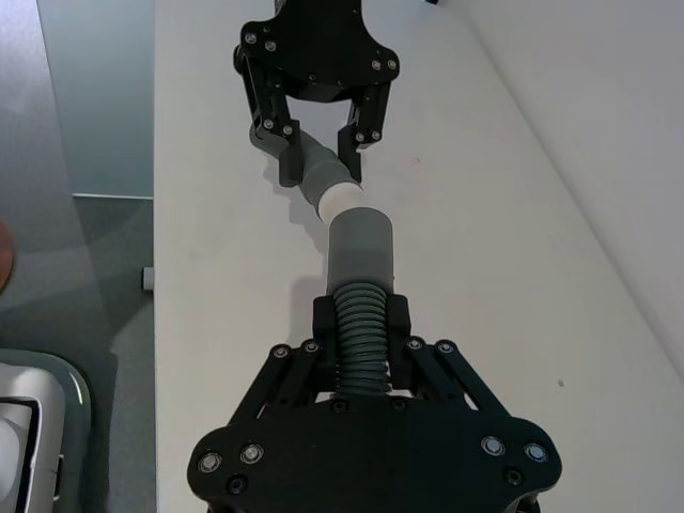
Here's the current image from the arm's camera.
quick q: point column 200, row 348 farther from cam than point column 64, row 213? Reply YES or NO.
NO
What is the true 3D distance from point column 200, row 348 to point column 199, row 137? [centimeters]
21.2
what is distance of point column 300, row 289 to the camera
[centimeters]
34.3
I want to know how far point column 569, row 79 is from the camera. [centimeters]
51.2
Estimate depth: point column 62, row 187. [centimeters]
159.3
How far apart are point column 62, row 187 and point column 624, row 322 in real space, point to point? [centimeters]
182.6
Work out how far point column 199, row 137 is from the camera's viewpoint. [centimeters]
40.3
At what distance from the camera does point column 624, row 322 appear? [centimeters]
43.1
